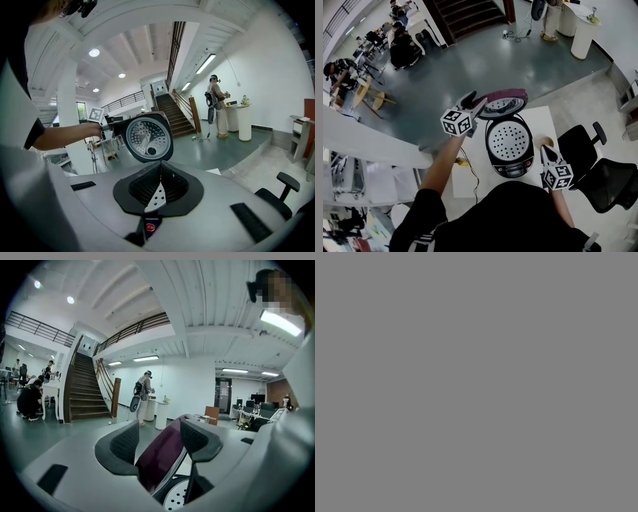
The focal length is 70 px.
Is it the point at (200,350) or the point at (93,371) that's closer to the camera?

the point at (200,350)

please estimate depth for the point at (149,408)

around 2.3 m

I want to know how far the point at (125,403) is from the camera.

around 3.6 m

